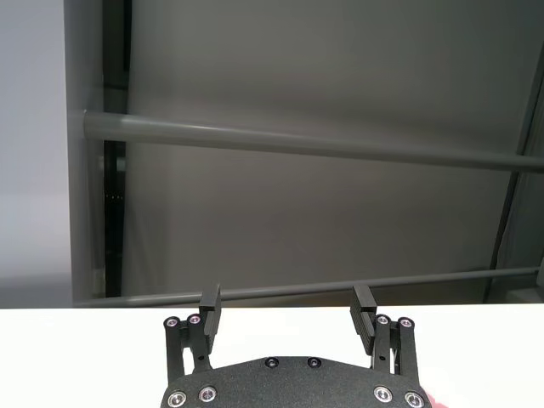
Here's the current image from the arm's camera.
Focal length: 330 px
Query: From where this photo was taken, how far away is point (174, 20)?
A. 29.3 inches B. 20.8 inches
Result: A
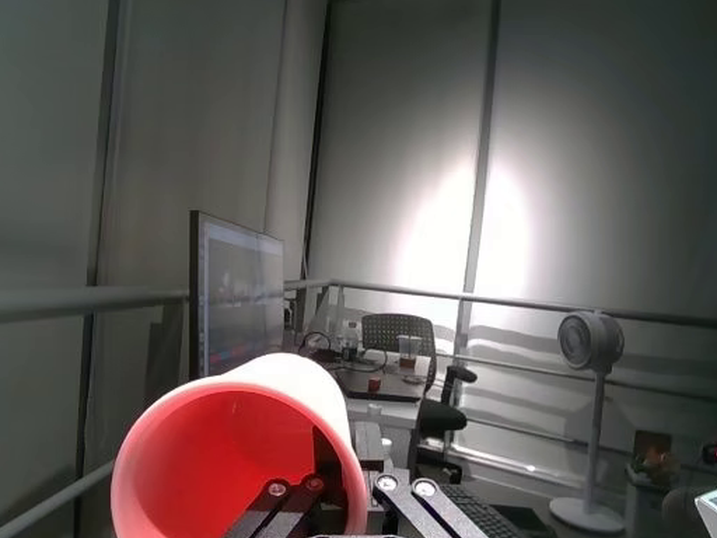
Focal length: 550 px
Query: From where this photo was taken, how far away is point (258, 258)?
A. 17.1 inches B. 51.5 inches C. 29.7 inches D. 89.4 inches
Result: B
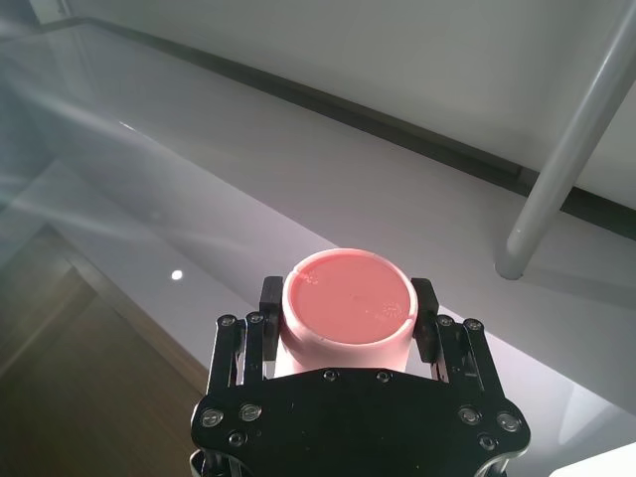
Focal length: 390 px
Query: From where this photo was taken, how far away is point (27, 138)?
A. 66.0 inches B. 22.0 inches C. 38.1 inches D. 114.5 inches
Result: A
